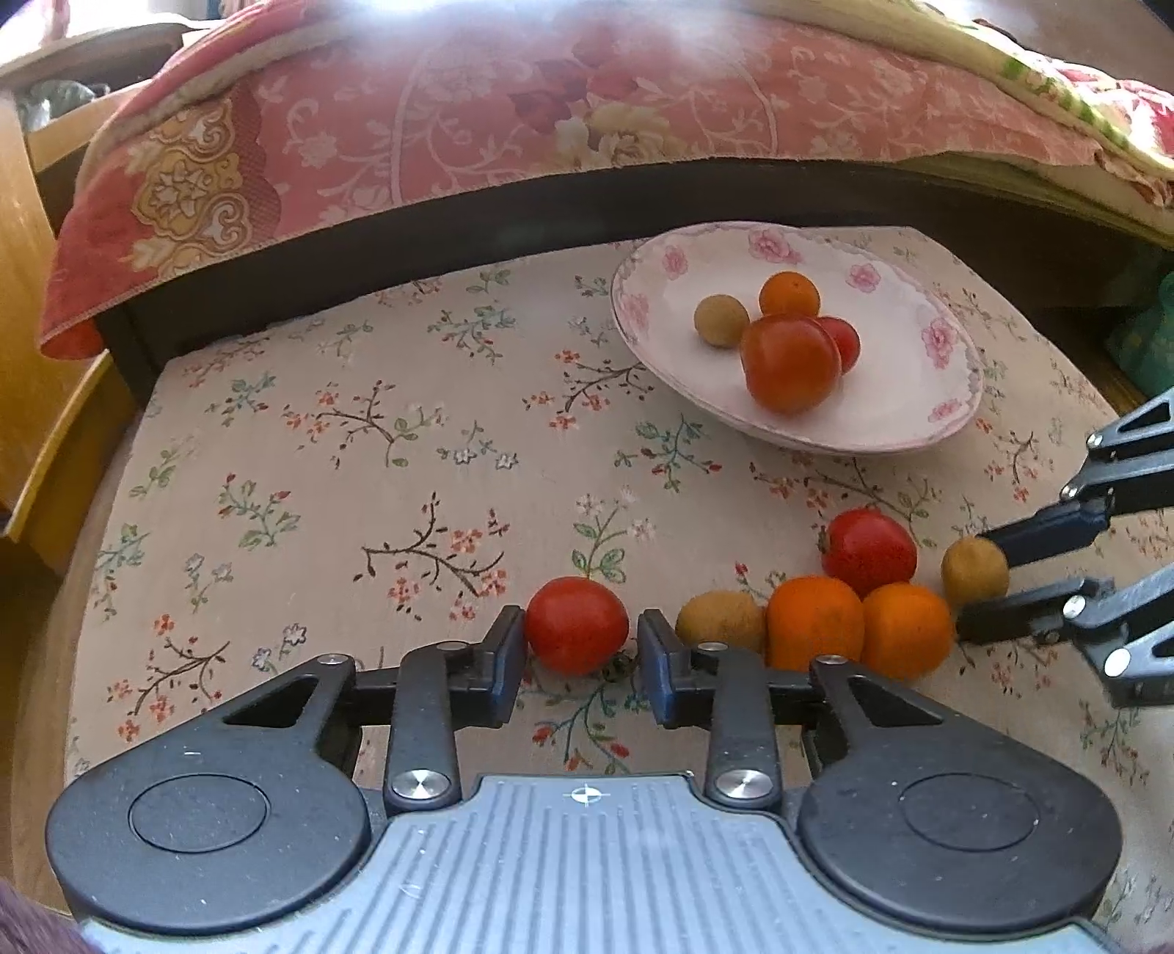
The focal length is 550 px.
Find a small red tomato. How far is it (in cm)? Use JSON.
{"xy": [577, 624], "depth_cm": 14.4}
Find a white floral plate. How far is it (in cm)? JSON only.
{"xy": [910, 392], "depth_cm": 23.1}
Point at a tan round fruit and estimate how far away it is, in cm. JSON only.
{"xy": [976, 571], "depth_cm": 15.6}
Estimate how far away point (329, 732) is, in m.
0.071
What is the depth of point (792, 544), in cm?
19.3
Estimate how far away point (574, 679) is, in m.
0.163
